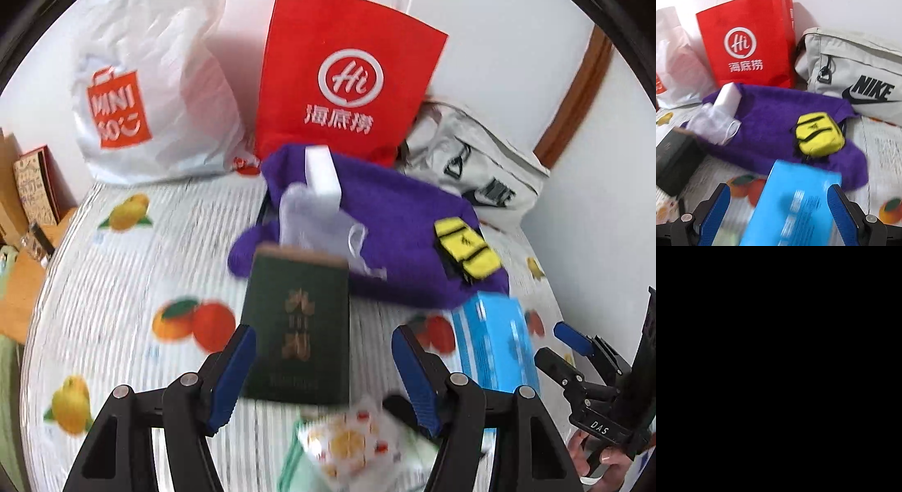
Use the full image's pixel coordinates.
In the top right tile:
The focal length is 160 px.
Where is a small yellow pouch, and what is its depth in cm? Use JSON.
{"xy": [818, 133], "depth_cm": 24.3}
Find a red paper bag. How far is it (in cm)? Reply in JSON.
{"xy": [747, 46], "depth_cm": 32.5}
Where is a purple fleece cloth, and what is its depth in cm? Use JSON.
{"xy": [775, 123], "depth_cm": 33.5}
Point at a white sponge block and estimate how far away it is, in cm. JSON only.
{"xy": [728, 96], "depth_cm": 33.8}
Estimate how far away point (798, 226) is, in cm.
14.2
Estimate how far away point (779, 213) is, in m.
0.154
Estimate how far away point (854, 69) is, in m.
0.273
